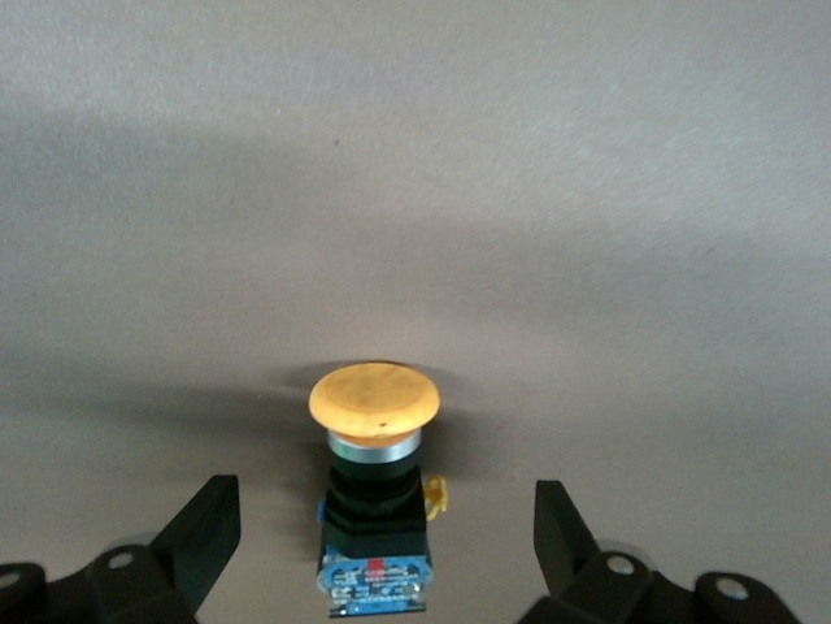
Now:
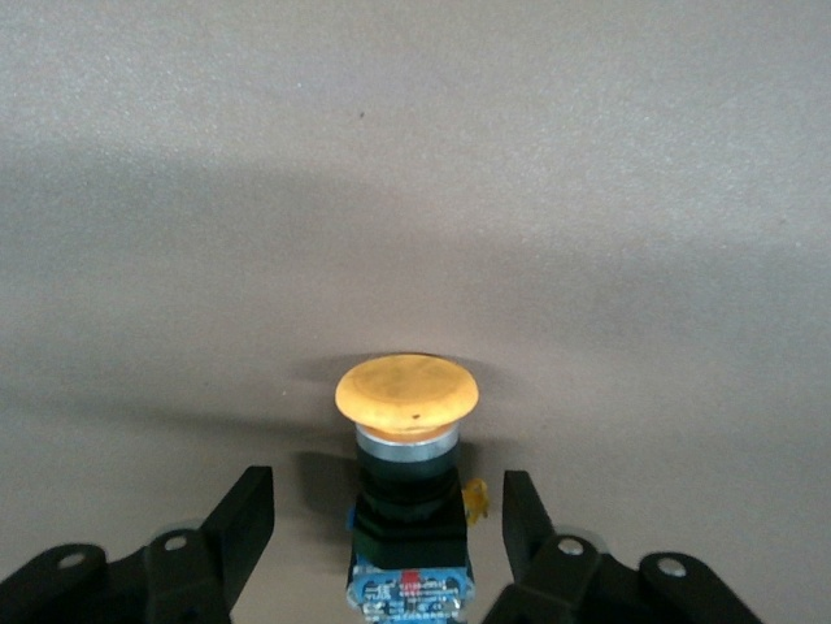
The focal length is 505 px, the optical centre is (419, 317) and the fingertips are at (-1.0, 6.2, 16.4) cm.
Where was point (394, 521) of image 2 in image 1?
[362, 516]
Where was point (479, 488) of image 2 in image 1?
[438, 483]
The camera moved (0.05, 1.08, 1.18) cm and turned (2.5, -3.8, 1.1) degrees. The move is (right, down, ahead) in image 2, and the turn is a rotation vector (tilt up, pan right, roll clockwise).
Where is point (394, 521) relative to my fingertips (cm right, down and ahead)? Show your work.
In image 1: (362, 516)
Lens distortion: small
Without the rotation = (362, 516) rotated by (-2.5, 3.8, -1.1) degrees = (399, 542)
Disparity in y = 542 - 521 = 21 px
Pixels from centre = 542 - 317 = 225 px
Depth = (focal length * move down - pixels from centre * move ahead) / disparity = (505 * 1.08 - 225 * 1.18) / 21 = (545.4 - 265.5) / 21 = 279.9 / 21 = 13.3 cm
Right of the camera = (x - centre x) * depth / focal length = (394 - 419) * 13.3 / 505 = -0.7 cm
Down from the camera = (y - centre y) * depth / focal length = (521 - 317) * 13.3 / 505 = 5.4 cm
From the fingertips = (right, down, depth) - fingertips = (-0.7, 5.4, 13.3) - (-1.0, 6.2, 16.4) = (0.3, -0.8, -3.1) cm
Between the fingers? maybe
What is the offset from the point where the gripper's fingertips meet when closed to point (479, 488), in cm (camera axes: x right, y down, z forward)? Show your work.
In image 1: (438, 483)
Lens distortion: small
Without the rotation = (438, 483) rotated by (-2.5, 3.8, -1.1) degrees = (476, 508)
Disparity in y = 508 - 488 = 20 px
Pixels from centre = 508 - 317 = 191 px
Depth = (focal length * move down - pixels from centre * move ahead) / disparity = (505 * 1.08 - 191 * 1.18) / 20 = (545.4 - 225.38) / 20 = 320.02 / 20 = 16.0 cm
Right of the camera = (x - centre x) * depth / focal length = (479 - 419) * 16.0 / 505 = 1.9 cm
Down from the camera = (y - centre y) * depth / focal length = (488 - 317) * 16.0 / 505 = 5.4 cm
From the fingertips = (right, down, depth) - fingertips = (1.9, 5.4, 16.0) - (-1.0, 6.2, 16.4) = (2.9, -0.8, -0.4) cm
Between the fingers? maybe
